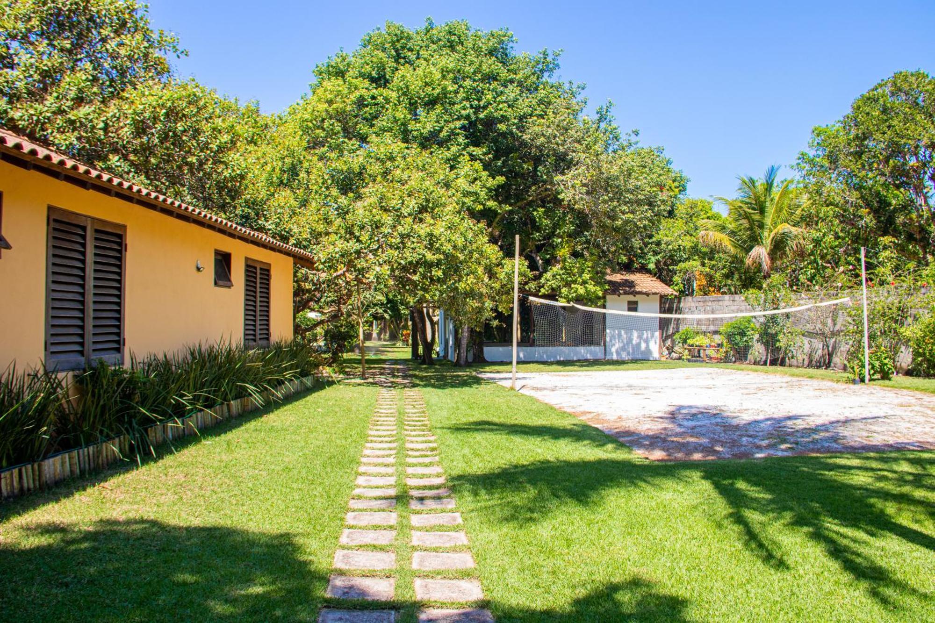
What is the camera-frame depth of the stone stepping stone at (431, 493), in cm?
518.0
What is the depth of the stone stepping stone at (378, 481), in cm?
558.2
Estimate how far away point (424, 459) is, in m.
6.482
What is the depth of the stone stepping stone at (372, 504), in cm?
484.8
